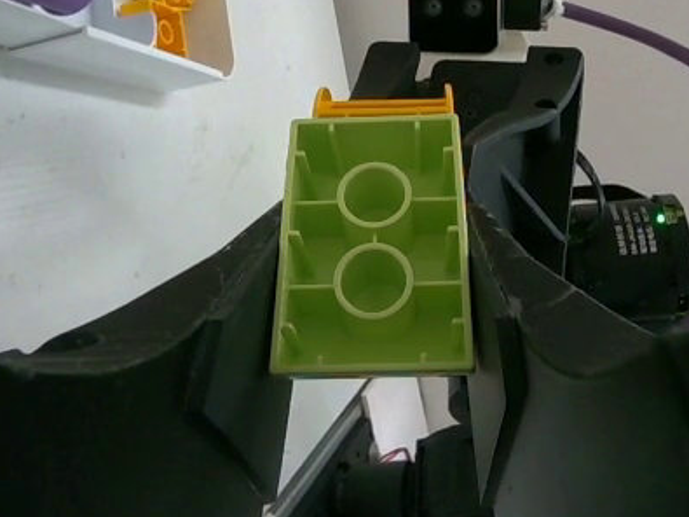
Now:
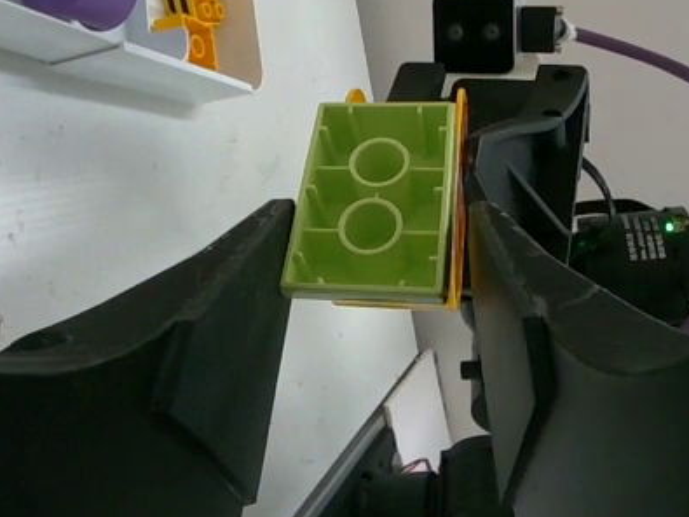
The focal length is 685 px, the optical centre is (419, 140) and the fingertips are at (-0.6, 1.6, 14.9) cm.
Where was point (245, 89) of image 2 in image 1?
[215, 76]
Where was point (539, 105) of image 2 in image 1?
[532, 94]
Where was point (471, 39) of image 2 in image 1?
[451, 15]
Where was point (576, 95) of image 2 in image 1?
[571, 82]
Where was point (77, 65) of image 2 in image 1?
[38, 50]
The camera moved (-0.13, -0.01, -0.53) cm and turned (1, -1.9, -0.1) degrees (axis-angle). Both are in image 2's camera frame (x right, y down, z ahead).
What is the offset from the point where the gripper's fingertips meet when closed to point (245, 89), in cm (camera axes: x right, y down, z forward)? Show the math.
Same point in image 1: (215, 76)
Lens distortion: small
Corrected for the turn = (215, 76) rotated by (-1, 1.9, 0.1) degrees = (240, 88)
Disparity in x = 240 - 245 = -5 px, too small to triangulate
Estimated depth ~ 39.7 cm
Right of the camera = (x - centre x) * depth / focal length = (245 - 419) * 39.7 / 685 = -10.1 cm
Down from the camera = (y - centre y) * depth / focal length = (89 - 140) * 39.7 / 685 = -3.0 cm
Offset = (right, down, depth) - fingertips = (-10.1, -3.0, 39.7) - (-0.6, 1.6, 14.9) = (-9.5, -4.6, 24.8) cm
Between the fingers? no
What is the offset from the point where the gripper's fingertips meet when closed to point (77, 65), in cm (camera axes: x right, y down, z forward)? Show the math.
Same point in image 1: (38, 50)
Lens distortion: small
Corrected for the turn = (38, 50) rotated by (-1, 1.9, 0.1) degrees = (68, 63)
Disparity in x = 68 - 77 = -9 px, too small to triangulate
Estimated depth ~ 30.8 cm
Right of the camera = (x - centre x) * depth / focal length = (77 - 419) * 30.8 / 685 = -15.4 cm
Down from the camera = (y - centre y) * depth / focal length = (65 - 140) * 30.8 / 685 = -3.4 cm
Offset = (right, down, depth) - fingertips = (-15.4, -3.4, 30.8) - (-0.6, 1.6, 14.9) = (-14.8, -5.0, 15.9) cm
Between the fingers? no
